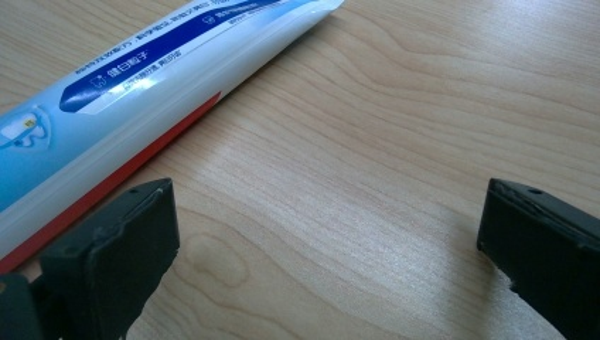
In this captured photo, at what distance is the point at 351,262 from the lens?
101 mm

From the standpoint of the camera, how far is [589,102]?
122 millimetres

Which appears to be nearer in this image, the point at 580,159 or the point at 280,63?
the point at 580,159

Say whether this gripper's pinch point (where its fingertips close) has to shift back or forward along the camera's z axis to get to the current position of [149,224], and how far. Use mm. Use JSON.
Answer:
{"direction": "back", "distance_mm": 43}

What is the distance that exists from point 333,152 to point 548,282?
0.075 m

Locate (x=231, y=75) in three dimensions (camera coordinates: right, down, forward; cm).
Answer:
(-2.7, -3.8, 12.4)

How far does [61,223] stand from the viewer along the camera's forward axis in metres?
0.101

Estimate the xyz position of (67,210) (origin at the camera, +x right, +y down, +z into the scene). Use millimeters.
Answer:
(-76, 13, 99)

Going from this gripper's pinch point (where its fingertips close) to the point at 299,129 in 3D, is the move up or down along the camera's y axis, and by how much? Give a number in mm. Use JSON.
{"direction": "up", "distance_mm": 23}

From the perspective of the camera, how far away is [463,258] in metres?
0.099

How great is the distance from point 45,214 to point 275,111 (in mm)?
87

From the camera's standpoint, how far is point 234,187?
116 mm

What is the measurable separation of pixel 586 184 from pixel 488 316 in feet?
0.199

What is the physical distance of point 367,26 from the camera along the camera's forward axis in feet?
0.497

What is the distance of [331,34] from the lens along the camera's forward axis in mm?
150

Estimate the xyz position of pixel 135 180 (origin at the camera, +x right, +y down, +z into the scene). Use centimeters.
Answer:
(-6.4, 0.4, 12.0)

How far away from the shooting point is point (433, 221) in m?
0.105

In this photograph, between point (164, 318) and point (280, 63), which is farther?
point (280, 63)

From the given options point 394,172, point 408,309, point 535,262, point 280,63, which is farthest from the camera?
point 280,63

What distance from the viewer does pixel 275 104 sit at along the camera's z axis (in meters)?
0.133

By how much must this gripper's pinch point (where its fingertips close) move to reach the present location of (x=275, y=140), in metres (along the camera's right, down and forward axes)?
(-0.019, -0.018, 0.012)

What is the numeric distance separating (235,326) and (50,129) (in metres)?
0.083

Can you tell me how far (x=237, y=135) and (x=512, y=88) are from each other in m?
0.117

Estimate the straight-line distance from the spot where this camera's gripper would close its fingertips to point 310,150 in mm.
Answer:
17

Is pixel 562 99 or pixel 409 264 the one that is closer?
pixel 409 264

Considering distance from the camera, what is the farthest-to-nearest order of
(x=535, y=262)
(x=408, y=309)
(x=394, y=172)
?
(x=394, y=172) → (x=408, y=309) → (x=535, y=262)

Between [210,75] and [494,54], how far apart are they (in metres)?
0.125
